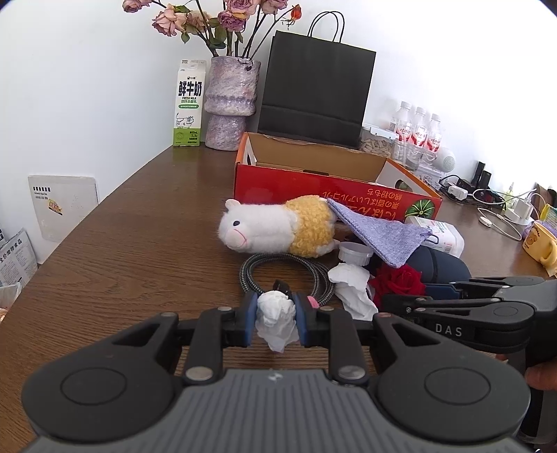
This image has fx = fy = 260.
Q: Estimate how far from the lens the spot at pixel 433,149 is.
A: 67.8 cm.
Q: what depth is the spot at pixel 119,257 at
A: Close to 24.0 cm.
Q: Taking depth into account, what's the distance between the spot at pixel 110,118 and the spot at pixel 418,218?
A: About 87.4 cm.
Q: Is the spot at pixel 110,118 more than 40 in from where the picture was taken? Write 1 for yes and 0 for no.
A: 0
